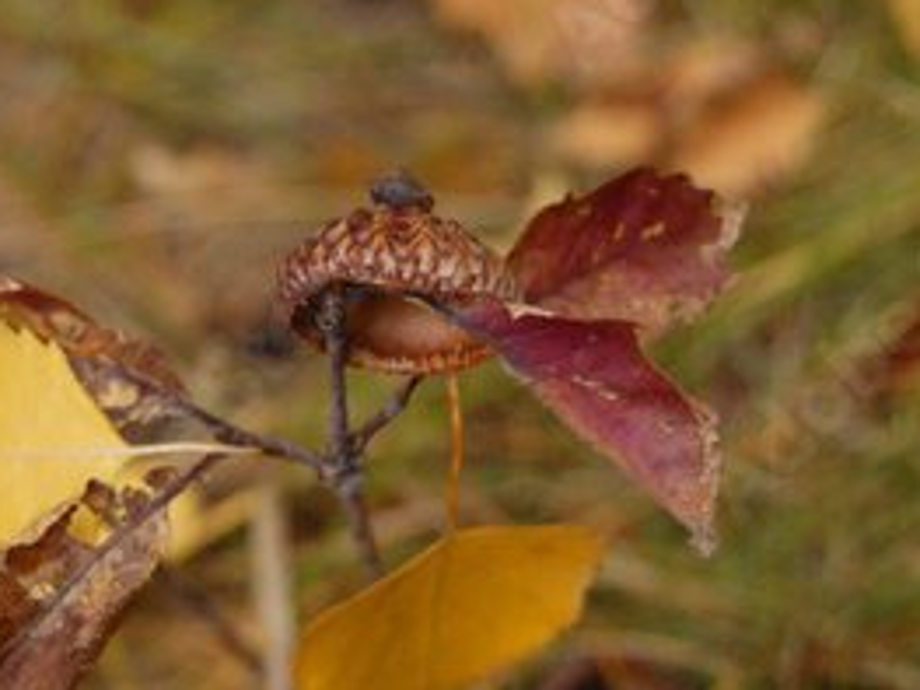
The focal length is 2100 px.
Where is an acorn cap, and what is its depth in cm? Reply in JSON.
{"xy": [393, 281], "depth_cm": 15.9}
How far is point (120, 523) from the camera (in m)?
0.171
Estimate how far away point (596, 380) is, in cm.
16.1
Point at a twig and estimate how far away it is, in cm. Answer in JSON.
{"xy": [341, 436], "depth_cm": 17.9}
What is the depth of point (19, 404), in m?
0.175
